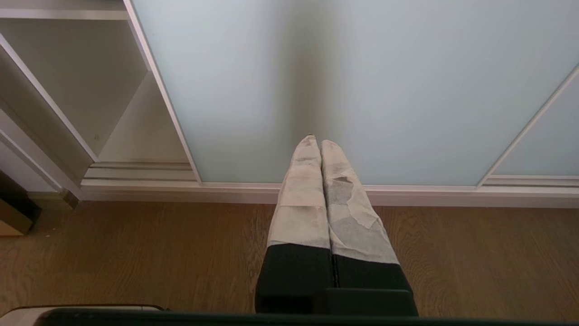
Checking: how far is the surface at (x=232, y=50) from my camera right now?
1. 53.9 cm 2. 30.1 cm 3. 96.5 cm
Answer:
1
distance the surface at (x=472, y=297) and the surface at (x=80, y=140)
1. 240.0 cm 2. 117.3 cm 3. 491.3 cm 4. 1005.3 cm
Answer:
2
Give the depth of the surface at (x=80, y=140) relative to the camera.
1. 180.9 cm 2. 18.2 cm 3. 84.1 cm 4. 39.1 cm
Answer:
3
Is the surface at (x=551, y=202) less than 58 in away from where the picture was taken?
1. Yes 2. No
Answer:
1
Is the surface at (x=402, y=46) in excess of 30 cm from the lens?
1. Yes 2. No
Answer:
1
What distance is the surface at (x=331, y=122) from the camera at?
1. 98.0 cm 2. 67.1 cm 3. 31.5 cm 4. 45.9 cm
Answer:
2
